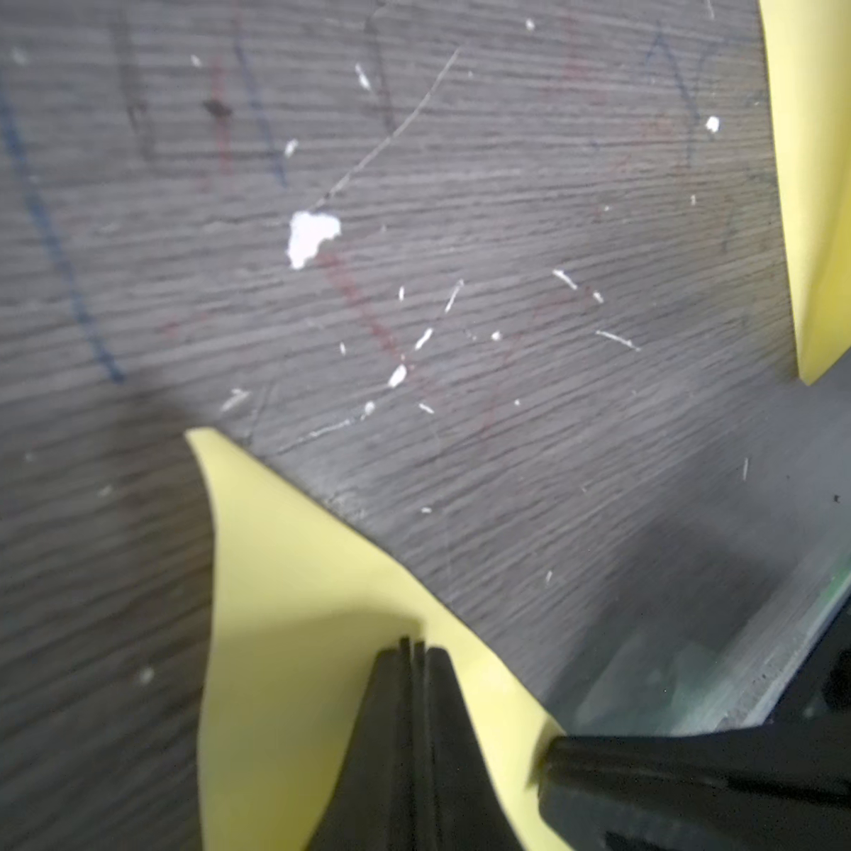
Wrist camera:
Input: Find the distance between the yellow paper at pixel (x=315, y=601) and the camera. (Unit: mm) No need to be exact. Spell it out.
Output: eighty-four millimetres
Input: Horizontally speaking, is the yellow paper at pixel (x=315, y=601) right of the tool tip? (Y/N)
Output: N
Input: Gripper vs the yellow paper at pixel (x=315, y=601) in the camera picture: move up or move down to point straight at it?
Output: up
